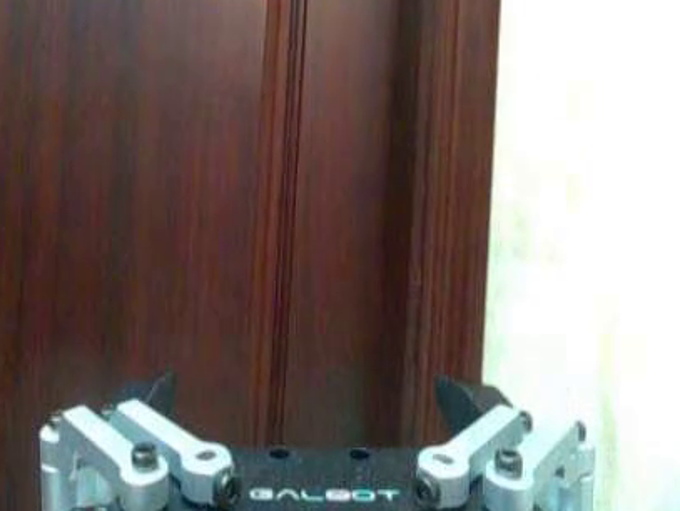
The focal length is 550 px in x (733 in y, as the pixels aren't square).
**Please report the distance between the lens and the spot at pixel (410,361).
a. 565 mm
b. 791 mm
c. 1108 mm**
a

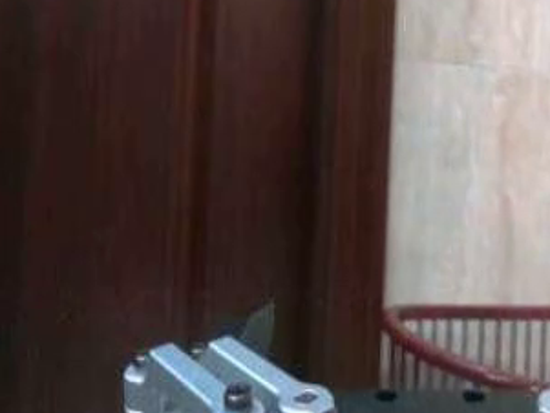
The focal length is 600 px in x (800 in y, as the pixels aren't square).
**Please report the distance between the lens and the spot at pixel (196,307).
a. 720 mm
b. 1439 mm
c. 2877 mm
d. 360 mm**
a

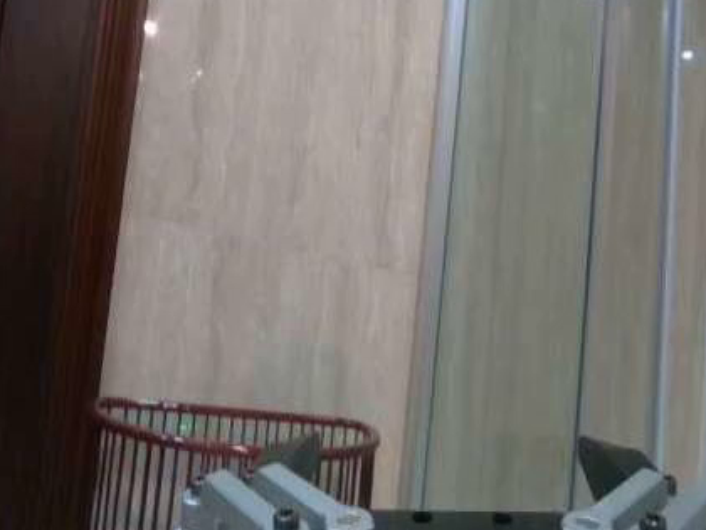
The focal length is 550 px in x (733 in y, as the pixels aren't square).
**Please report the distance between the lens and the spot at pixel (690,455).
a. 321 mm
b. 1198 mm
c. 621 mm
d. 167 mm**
b

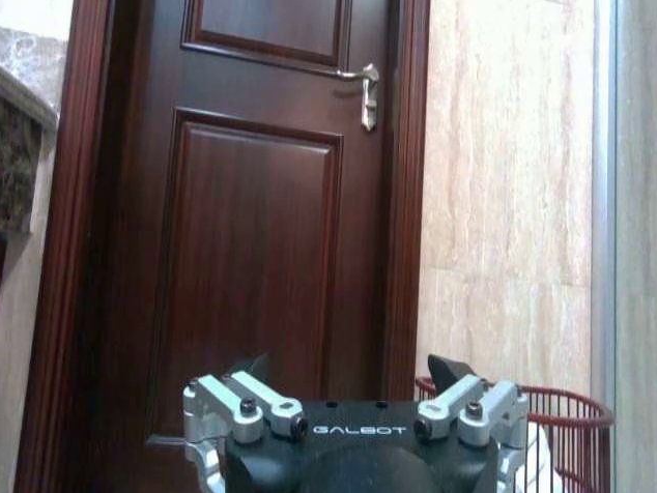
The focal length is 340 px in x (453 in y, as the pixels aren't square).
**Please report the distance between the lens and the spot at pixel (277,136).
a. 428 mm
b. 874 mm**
b

